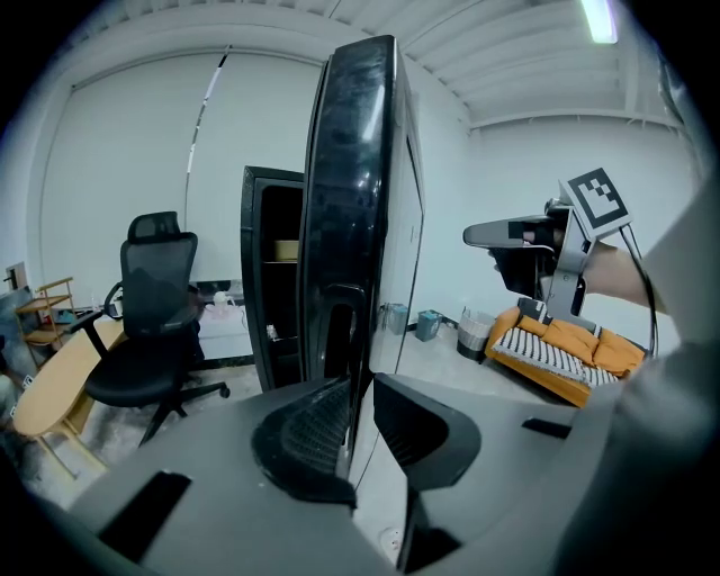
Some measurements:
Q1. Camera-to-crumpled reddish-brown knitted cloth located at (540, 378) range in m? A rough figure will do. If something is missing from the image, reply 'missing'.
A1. missing

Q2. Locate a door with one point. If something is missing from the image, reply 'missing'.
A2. (354, 170)

